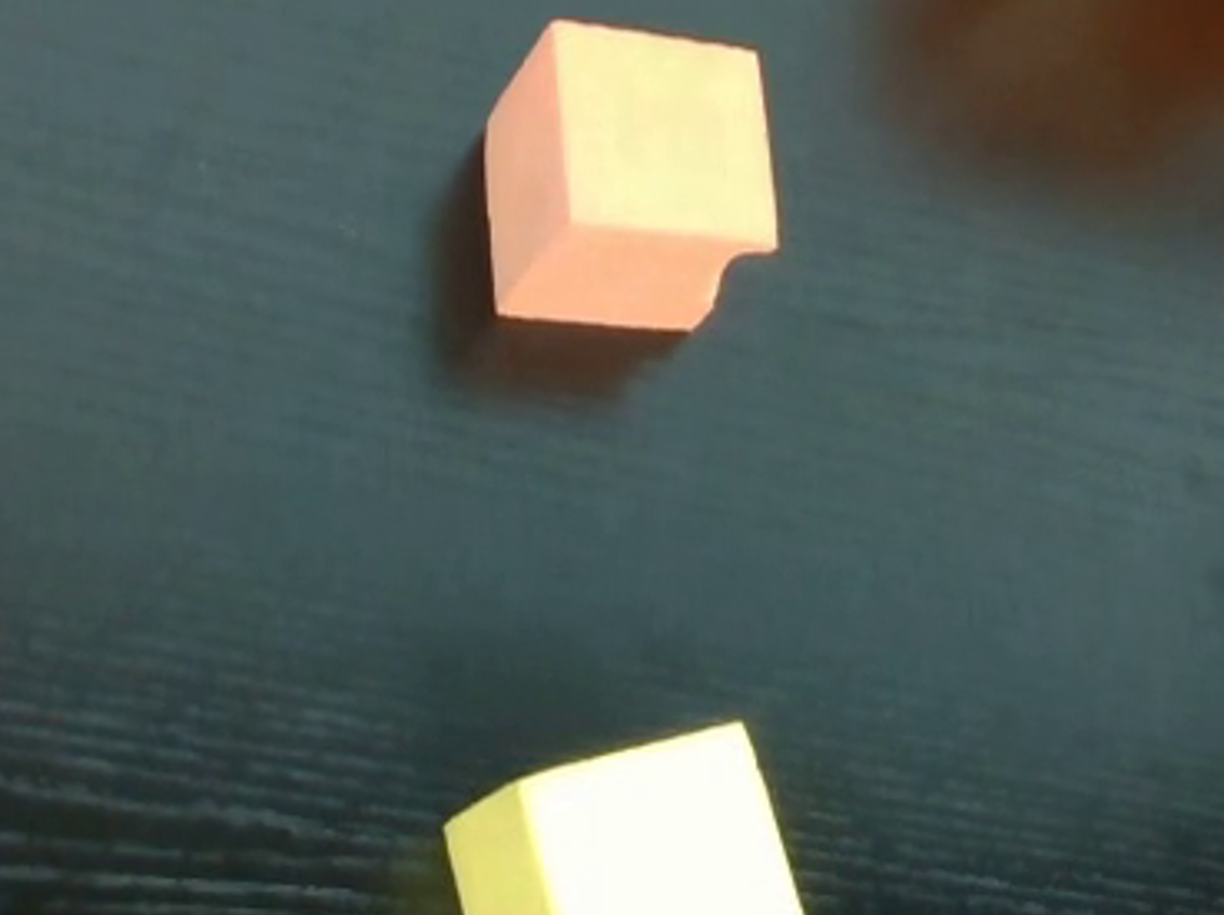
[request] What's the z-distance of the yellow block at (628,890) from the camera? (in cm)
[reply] ~28.2 cm
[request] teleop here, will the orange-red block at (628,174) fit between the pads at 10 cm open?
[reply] yes
